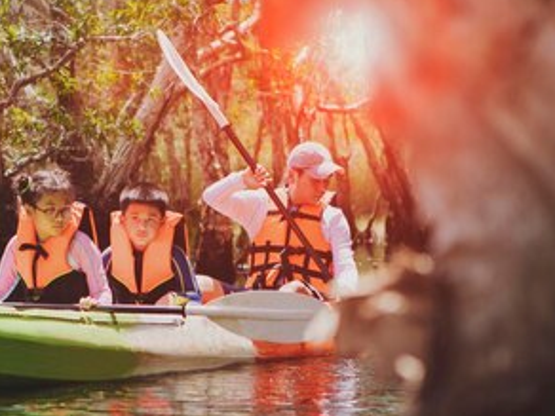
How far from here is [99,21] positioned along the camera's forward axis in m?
17.2

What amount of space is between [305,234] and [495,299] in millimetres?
8315

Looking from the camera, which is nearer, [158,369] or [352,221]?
[158,369]

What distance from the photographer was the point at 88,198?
2060cm

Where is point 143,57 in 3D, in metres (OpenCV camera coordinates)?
(-2.35, -2.64, 24.06)

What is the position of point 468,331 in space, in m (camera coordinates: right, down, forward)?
(0.30, 0.19, 2.18)

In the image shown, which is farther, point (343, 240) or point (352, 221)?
point (352, 221)

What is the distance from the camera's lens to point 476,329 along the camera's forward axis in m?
2.17

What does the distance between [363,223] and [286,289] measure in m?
38.0

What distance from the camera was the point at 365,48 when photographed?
234 centimetres

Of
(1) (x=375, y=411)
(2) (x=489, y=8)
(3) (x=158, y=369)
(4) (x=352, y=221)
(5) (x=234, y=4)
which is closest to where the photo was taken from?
(2) (x=489, y=8)

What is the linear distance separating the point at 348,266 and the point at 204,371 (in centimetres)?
134

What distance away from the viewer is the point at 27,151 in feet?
66.5

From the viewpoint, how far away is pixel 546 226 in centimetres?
213

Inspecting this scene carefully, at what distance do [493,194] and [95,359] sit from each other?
659cm

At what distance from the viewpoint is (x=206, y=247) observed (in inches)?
851

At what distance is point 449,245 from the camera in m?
2.20

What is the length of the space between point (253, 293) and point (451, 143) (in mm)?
7547

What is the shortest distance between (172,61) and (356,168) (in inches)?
1418

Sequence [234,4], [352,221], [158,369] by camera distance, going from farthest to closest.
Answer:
1. [352,221]
2. [234,4]
3. [158,369]

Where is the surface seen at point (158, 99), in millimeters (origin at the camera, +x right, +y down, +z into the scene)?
(-1665, -1522, 19248)

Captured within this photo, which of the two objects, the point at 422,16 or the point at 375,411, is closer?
the point at 422,16

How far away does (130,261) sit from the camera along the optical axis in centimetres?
992
